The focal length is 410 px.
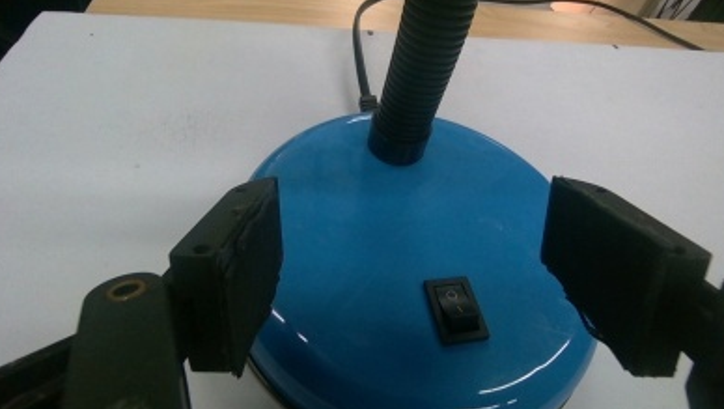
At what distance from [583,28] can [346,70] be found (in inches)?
10.94

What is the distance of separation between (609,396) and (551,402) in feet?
0.120

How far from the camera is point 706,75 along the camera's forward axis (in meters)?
0.319

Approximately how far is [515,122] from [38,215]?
0.780 feet

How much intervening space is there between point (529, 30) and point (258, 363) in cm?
36.5

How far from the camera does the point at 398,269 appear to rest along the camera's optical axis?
0.437 feet

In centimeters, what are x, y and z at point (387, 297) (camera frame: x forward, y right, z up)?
(12.7, 0.8, -2.9)

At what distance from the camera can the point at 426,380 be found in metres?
0.113

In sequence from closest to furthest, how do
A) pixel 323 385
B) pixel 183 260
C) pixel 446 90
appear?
1. pixel 183 260
2. pixel 323 385
3. pixel 446 90

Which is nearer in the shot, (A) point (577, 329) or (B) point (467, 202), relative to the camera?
(A) point (577, 329)

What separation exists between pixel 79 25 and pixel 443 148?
0.763 feet

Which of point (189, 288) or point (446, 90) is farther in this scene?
point (446, 90)

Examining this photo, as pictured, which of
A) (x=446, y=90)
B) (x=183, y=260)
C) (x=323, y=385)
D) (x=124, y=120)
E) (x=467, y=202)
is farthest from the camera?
(x=446, y=90)

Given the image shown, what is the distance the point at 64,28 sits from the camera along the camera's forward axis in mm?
241

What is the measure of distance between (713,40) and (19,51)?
59.6cm

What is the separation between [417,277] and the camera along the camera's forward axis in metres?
0.132

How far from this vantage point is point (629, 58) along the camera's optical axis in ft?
1.050

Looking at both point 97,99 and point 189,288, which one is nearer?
point 189,288

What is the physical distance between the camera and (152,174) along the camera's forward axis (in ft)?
0.582

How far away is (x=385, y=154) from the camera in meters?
0.162

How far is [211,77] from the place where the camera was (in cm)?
22.8

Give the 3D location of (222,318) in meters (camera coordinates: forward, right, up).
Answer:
(0.068, -0.023, -0.019)

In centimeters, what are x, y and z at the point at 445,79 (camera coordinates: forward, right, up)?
(14.0, 2.9, 4.4)
